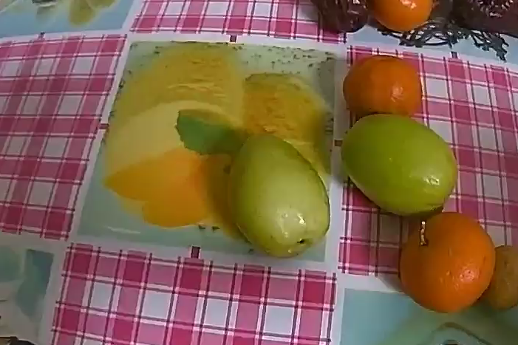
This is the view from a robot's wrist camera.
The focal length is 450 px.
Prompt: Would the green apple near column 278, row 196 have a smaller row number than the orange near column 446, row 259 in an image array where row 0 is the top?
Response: Yes

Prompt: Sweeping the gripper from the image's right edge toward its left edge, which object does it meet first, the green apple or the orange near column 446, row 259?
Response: The orange

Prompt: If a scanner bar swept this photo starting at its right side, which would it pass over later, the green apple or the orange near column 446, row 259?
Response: The green apple

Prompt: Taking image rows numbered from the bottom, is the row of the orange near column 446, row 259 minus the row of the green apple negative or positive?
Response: Negative

